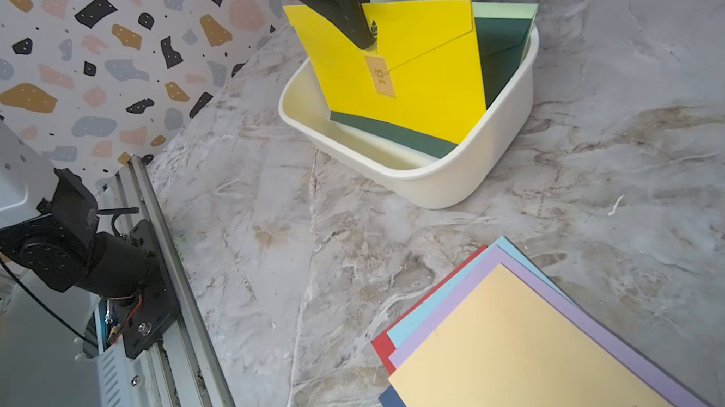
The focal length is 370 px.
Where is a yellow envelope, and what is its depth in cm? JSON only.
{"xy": [410, 83], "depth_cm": 30.6}
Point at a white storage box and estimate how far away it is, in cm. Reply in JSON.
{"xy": [435, 183], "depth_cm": 26.6}
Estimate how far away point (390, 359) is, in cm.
26.3
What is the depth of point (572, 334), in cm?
22.3
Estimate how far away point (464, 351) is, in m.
0.243
